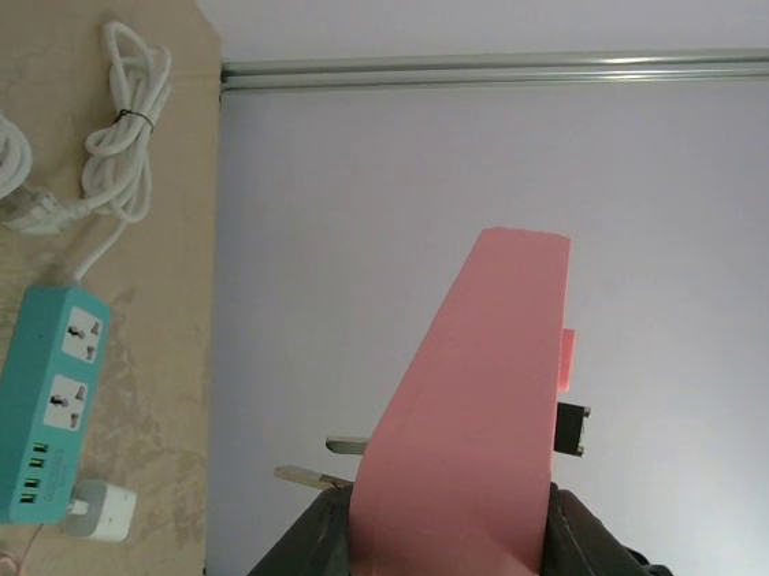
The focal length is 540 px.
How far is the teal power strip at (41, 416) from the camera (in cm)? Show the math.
Physical size: about 15.5 cm
Endpoints: (21, 523), (67, 288)
Apparent size = sqrt((67 - 21)^2 + (523 - 288)^2) = 239 px
Depth = focal length * physical size / apparent size = 540 * 15.5 / 239 = 35.0 cm
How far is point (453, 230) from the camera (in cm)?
72.4
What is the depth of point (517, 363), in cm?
10.4
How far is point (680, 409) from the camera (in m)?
0.704
